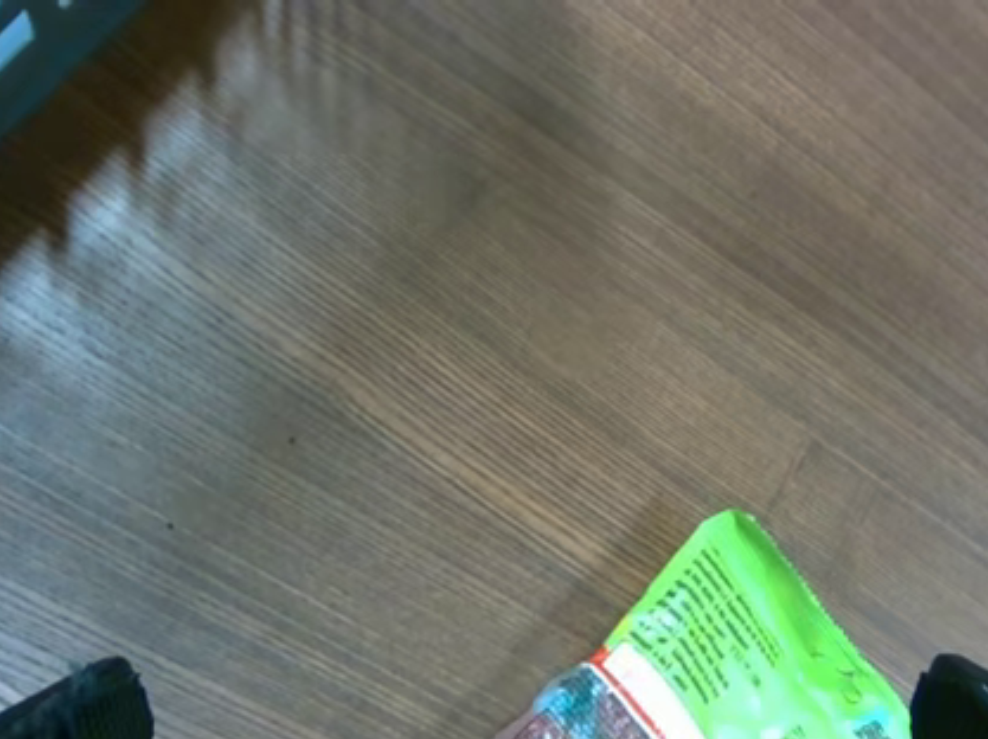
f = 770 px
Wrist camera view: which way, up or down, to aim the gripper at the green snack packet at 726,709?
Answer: down
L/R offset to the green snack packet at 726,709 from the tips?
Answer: 6.6 cm right
